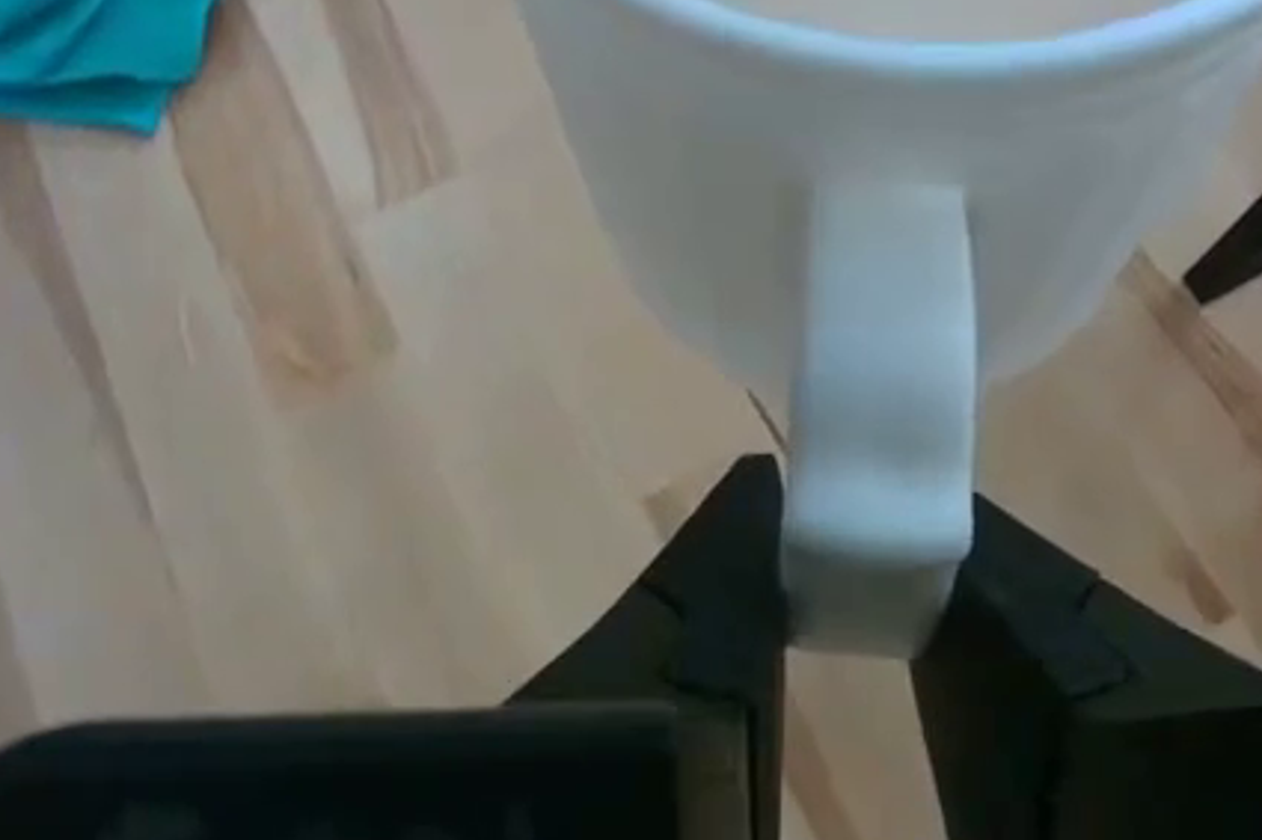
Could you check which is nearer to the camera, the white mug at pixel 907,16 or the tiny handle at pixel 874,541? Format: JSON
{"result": "tiny handle"}
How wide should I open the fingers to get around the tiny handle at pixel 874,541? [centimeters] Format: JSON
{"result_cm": 1.4}
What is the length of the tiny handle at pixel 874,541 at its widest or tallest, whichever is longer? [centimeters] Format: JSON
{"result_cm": 4.0}
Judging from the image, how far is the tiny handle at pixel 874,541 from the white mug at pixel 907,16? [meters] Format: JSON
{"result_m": 0.093}
